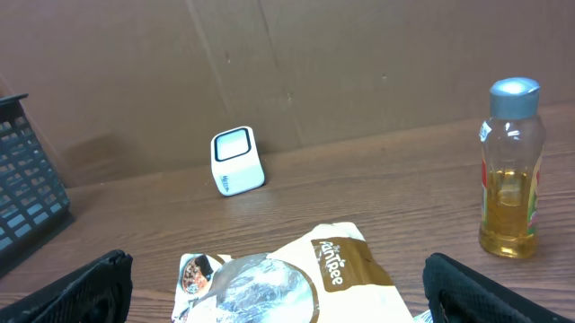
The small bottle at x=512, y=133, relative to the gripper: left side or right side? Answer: right
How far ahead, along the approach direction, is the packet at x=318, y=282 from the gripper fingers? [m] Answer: ~0.130 meters
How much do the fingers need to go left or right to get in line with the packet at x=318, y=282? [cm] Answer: 3.1 centimeters to the right
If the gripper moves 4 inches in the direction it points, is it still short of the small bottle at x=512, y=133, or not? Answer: yes
